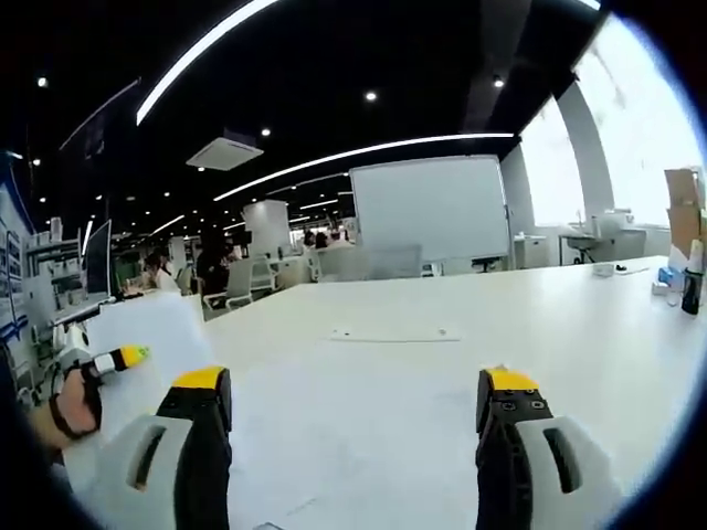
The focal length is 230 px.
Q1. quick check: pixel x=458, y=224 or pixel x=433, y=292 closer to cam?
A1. Pixel x=433, y=292

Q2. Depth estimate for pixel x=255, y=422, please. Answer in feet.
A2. About 0.7ft

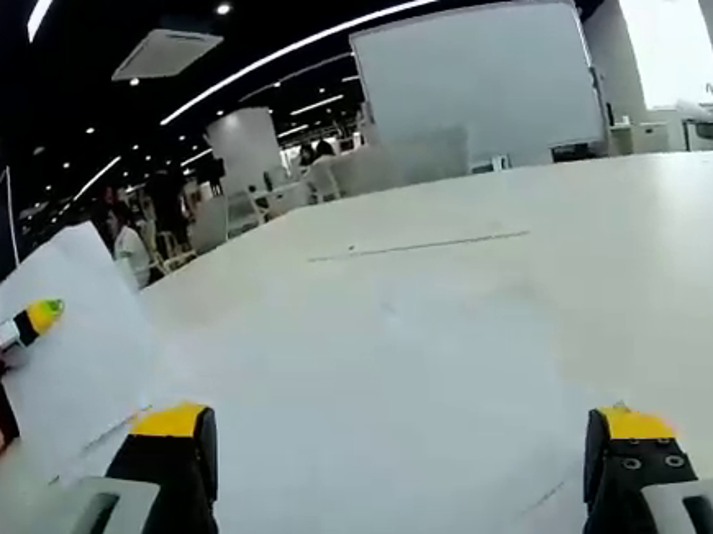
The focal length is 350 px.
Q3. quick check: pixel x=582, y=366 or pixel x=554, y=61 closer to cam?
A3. Pixel x=582, y=366

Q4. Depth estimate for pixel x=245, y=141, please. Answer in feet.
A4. About 16.3ft

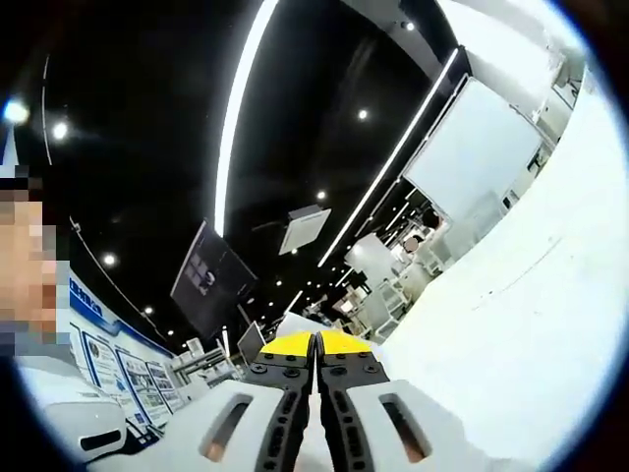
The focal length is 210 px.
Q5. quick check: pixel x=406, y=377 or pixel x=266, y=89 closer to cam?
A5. Pixel x=406, y=377

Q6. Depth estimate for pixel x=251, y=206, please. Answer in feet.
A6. About 9.9ft

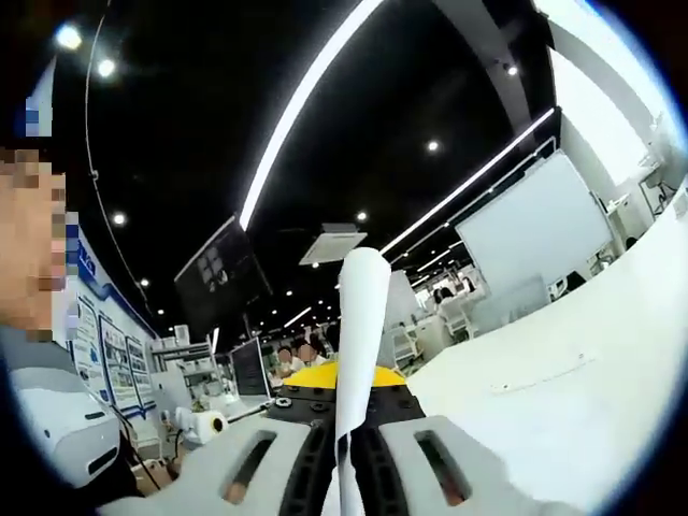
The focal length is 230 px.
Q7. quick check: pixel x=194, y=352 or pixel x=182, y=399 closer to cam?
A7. Pixel x=182, y=399

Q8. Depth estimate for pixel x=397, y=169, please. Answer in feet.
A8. About 10.3ft

